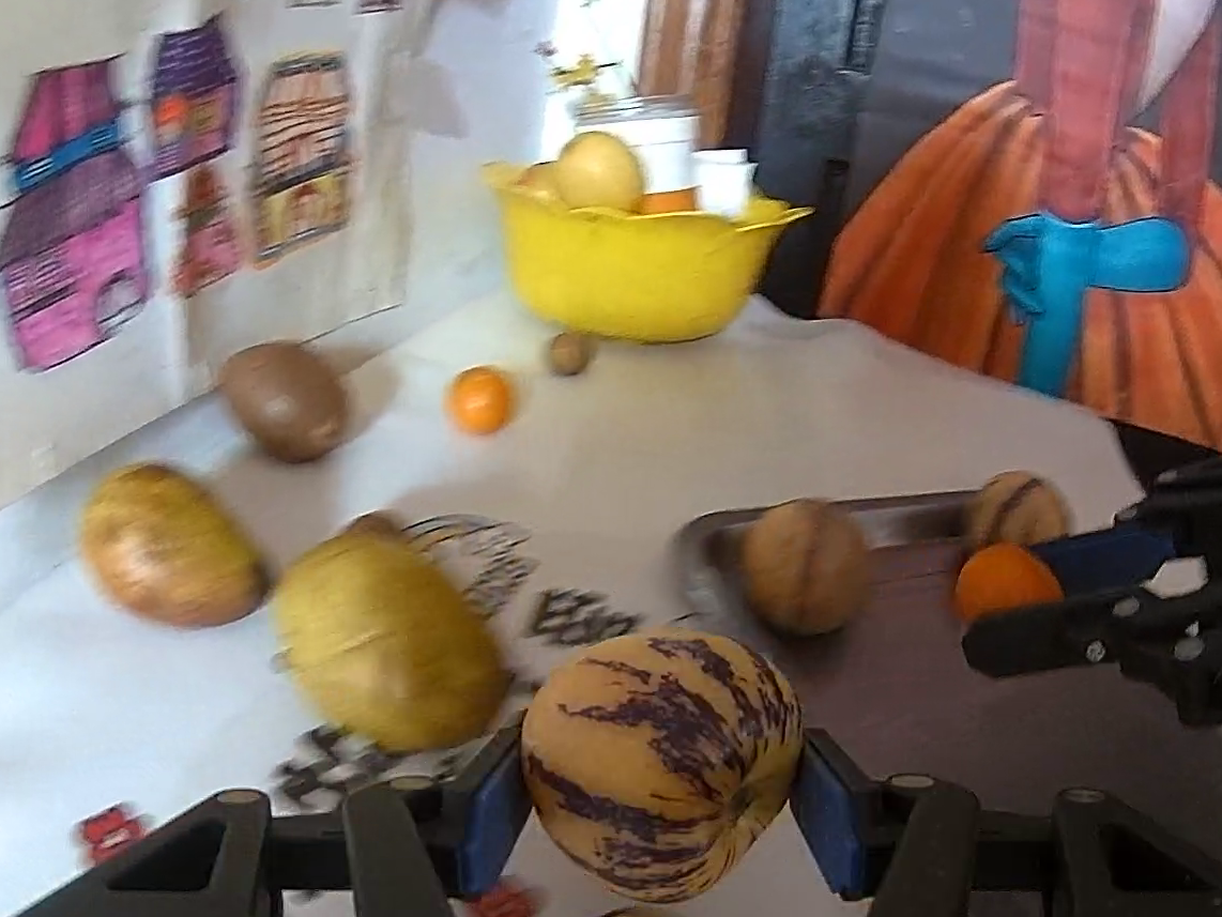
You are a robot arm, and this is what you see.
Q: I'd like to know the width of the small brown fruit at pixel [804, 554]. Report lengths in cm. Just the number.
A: 4.5
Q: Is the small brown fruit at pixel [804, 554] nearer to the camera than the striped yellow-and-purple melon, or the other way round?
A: striped yellow-and-purple melon
